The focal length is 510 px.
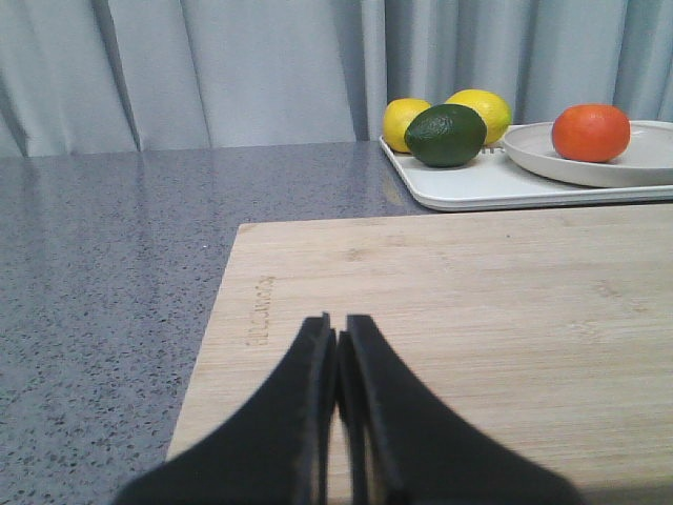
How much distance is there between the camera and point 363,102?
0.69 metres

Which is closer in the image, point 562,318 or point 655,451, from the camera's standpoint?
point 655,451

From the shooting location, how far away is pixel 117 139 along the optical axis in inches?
25.95

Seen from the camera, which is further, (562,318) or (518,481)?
(562,318)

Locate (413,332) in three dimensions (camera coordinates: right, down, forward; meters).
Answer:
(0.037, 0.050, 0.248)

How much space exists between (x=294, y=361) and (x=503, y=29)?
2.194 ft

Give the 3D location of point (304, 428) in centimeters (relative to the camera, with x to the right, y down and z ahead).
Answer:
(-0.5, 2.8, 7.3)

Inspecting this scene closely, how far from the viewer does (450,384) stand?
214 mm

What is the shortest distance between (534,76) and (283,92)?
13.63 inches

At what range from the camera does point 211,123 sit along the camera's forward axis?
26.37 inches

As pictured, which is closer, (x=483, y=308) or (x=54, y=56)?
(x=483, y=308)

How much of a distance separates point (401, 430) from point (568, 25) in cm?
73.0

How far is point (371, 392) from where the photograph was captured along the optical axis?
8.5 centimetres

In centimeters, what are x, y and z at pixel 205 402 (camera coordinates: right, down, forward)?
(-5.3, 7.0, 20.9)

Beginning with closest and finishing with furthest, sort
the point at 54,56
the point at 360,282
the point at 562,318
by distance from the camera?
the point at 562,318
the point at 360,282
the point at 54,56

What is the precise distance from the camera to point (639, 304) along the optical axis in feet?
0.87

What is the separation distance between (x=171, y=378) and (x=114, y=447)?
4.3 cm

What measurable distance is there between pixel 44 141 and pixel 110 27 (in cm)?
17.0

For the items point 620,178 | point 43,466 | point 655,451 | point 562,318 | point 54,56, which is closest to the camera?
point 655,451

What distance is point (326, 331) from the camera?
113 millimetres

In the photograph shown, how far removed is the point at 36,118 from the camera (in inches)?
25.40

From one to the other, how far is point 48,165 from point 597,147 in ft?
2.00

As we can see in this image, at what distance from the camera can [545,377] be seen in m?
0.22
